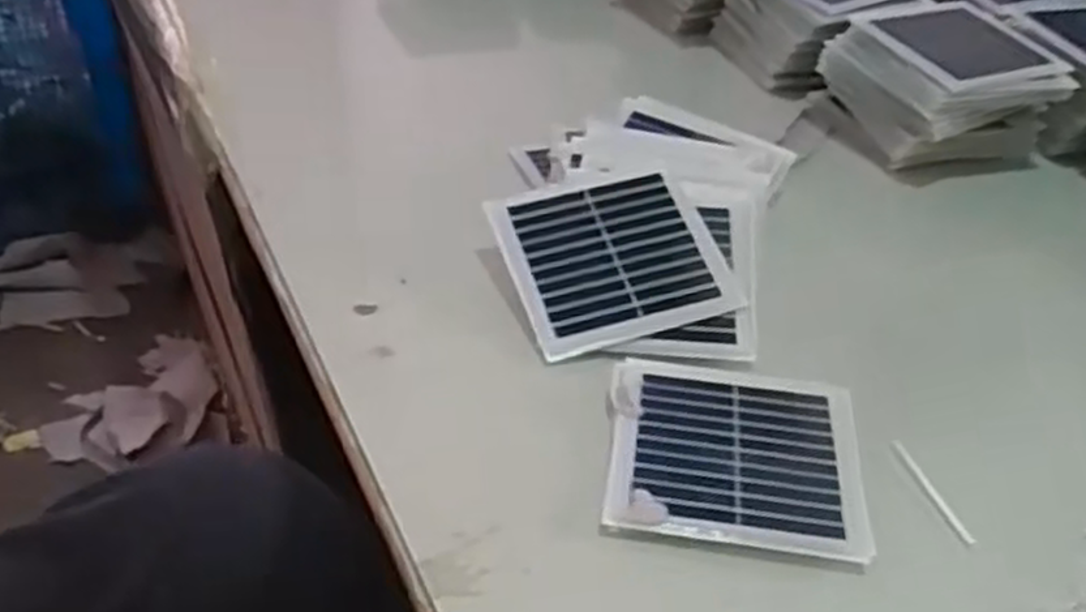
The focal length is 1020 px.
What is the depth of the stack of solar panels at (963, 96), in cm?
62.4
